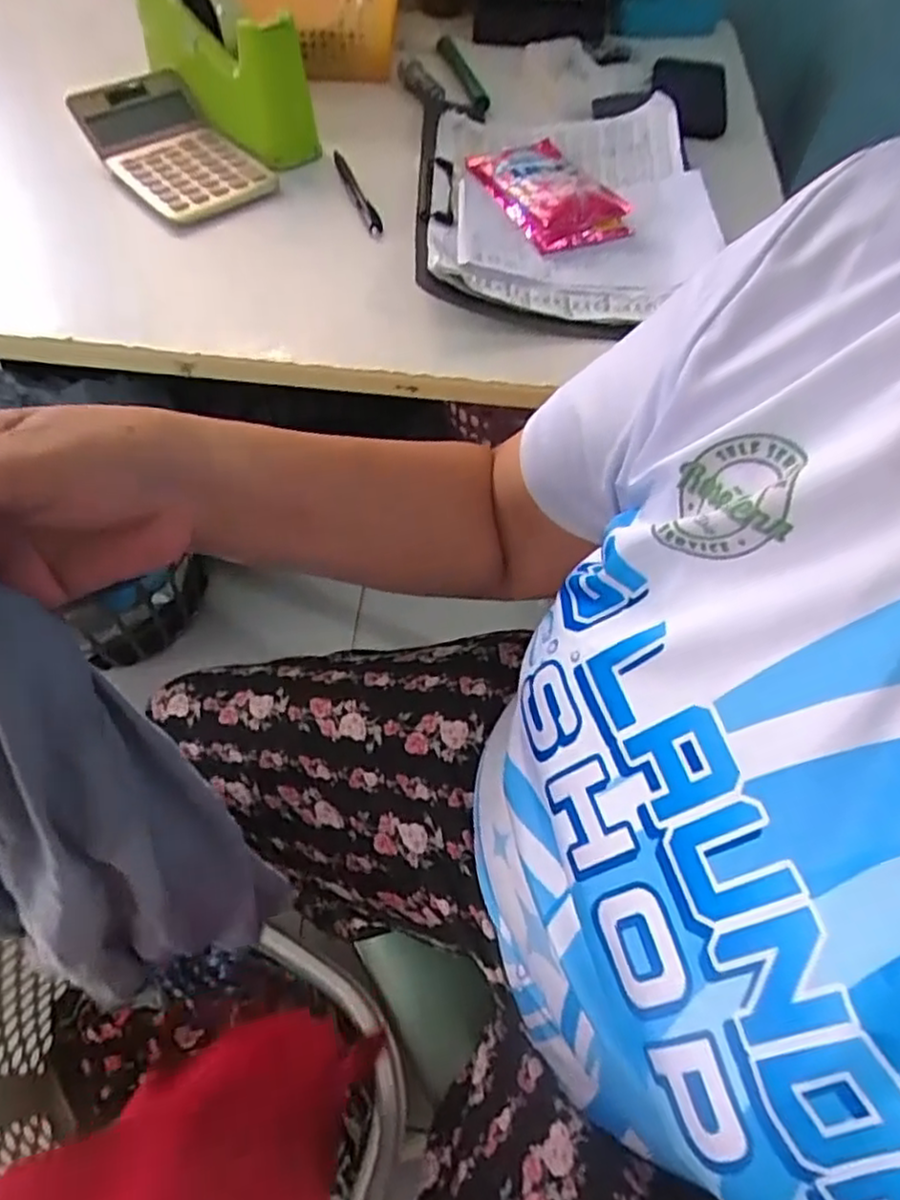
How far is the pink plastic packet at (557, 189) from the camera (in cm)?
61.4
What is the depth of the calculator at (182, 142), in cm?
60.2
